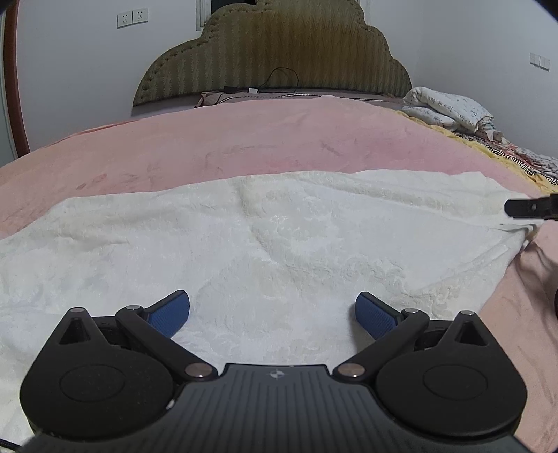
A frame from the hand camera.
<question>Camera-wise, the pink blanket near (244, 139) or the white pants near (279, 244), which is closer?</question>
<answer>the white pants</answer>
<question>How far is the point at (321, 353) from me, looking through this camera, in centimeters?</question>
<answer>about 11.4 centimeters</answer>
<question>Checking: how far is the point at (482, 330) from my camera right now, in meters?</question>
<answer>about 0.068 meters</answer>
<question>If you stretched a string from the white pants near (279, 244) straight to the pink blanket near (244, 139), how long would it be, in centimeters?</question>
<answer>about 27.5 centimeters</answer>
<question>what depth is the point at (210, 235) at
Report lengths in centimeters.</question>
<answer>about 18.7 centimeters</answer>
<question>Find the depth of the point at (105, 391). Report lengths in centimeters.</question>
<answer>about 4.3 centimeters</answer>
